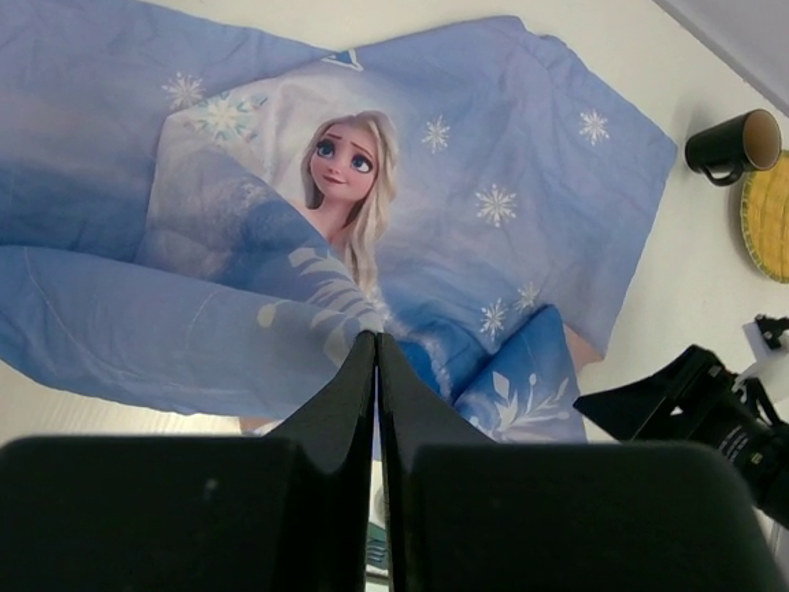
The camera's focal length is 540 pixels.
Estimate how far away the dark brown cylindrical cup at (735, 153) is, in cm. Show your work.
Physical size ≈ 6.2 cm
Endpoints: (723, 122), (743, 172)
Apparent size = √((743 − 723)² + (172 − 122)²) = 54 px
Depth = focal length × physical size ÷ apparent size = 540 × 6.2 ÷ 54 = 62.0 cm
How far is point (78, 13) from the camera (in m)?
0.396
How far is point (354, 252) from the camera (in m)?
0.469
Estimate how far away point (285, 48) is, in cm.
45.6
